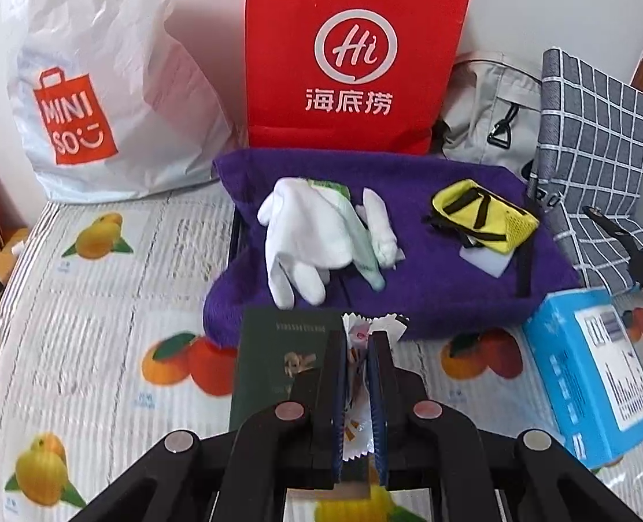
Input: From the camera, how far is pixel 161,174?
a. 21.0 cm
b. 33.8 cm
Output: b.
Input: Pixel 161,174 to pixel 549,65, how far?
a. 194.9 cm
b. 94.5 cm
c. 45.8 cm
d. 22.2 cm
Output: c.
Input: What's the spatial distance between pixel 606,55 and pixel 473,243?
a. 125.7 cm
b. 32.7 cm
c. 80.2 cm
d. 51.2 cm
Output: d.
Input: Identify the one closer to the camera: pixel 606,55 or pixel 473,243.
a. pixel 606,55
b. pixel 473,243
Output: b.
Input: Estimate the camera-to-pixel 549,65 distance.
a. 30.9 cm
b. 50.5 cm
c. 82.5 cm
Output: a.
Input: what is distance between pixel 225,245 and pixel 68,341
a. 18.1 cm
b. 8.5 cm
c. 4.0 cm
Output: a.
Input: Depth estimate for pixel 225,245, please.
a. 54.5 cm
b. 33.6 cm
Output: b.
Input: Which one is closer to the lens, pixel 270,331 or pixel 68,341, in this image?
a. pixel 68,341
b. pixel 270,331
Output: b.
